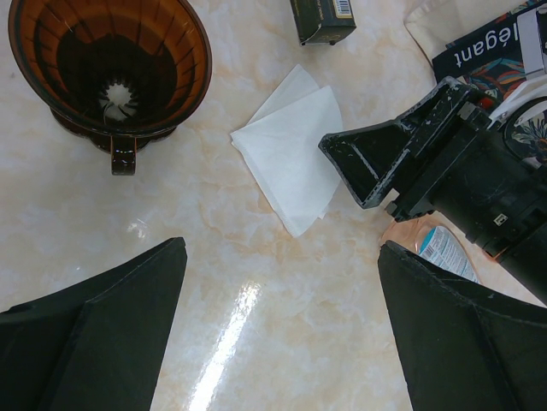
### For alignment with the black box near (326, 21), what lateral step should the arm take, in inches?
right: 1.6 in

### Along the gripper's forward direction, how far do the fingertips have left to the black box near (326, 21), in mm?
approximately 250 mm

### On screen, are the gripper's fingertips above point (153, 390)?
yes

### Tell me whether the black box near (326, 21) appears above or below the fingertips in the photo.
above

